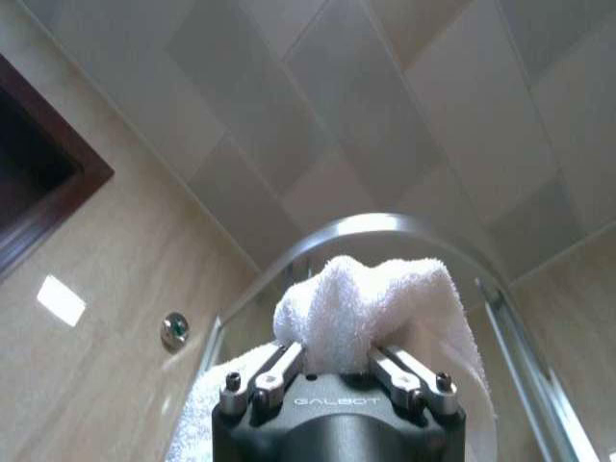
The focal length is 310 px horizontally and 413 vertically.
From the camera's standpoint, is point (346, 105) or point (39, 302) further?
point (346, 105)

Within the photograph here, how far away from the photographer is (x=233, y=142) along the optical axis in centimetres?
121.0

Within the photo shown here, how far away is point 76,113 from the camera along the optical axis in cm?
105.6

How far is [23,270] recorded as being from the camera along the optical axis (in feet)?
2.508

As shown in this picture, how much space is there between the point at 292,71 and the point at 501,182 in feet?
2.794

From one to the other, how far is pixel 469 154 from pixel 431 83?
0.259 metres

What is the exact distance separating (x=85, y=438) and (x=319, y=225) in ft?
2.980

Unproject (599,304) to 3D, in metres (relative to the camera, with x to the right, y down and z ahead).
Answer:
(1.041, 0.198, 1.156)

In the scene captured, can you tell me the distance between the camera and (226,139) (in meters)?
1.205

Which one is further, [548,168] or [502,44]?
[548,168]

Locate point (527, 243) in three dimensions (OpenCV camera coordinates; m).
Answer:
(0.891, 0.035, 1.316)

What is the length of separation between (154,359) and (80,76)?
0.826 m

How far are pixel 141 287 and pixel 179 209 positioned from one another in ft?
1.063

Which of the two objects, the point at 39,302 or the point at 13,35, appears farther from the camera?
the point at 13,35

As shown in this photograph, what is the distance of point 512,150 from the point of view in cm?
115.6

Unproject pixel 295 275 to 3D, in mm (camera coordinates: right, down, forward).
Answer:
(-56, 97, 965)

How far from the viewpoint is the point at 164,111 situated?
1180mm

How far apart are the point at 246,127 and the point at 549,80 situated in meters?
1.046

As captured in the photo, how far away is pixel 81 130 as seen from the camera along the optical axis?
1.042 m

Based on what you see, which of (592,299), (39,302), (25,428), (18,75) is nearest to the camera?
(25,428)

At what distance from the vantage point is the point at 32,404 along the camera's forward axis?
26.66 inches

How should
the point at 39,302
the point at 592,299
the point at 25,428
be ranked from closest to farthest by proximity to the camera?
1. the point at 25,428
2. the point at 39,302
3. the point at 592,299

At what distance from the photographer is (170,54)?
109.6 cm
